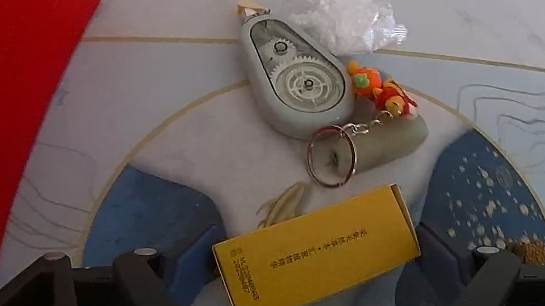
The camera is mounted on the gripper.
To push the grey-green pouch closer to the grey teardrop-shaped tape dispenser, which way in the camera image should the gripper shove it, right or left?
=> left
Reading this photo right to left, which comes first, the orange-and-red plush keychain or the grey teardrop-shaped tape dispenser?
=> the orange-and-red plush keychain
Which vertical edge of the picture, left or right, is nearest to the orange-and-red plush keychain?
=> right
